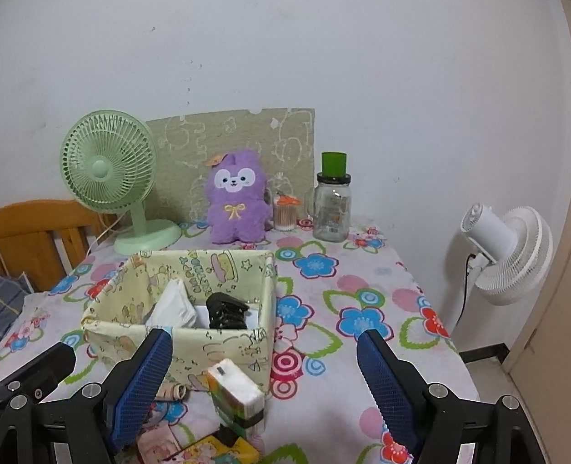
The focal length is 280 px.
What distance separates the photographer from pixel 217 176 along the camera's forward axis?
613mm

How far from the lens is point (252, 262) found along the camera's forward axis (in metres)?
0.361

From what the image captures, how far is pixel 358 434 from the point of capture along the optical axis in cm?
21.5

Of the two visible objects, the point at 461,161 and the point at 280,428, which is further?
the point at 461,161

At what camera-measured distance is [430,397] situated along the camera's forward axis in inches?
2.58

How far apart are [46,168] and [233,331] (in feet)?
2.835

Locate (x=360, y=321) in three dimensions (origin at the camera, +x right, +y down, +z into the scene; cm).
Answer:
(10.8, 12.4, 37.3)

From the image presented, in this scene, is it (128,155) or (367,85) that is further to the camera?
(367,85)

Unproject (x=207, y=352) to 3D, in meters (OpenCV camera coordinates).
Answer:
(-0.069, 0.107, 0.228)

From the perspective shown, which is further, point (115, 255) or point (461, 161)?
point (461, 161)

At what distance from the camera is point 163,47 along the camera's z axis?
54.4 cm

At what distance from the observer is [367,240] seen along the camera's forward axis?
2.025 feet

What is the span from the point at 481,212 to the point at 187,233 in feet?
2.414

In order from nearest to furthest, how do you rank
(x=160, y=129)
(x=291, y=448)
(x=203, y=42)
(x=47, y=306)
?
(x=291, y=448) < (x=47, y=306) < (x=203, y=42) < (x=160, y=129)

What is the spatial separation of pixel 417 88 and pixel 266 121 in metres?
0.405

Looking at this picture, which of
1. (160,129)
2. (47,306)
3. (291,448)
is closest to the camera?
(291,448)

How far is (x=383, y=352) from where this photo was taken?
9.4 centimetres

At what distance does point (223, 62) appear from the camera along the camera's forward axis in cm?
57.7

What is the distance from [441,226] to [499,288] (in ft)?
0.879

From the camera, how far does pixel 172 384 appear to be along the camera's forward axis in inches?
9.27

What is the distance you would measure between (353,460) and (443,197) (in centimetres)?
73.0

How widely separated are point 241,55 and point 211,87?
0.107 meters

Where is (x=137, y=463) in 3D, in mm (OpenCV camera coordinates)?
(-138, 218, 170)
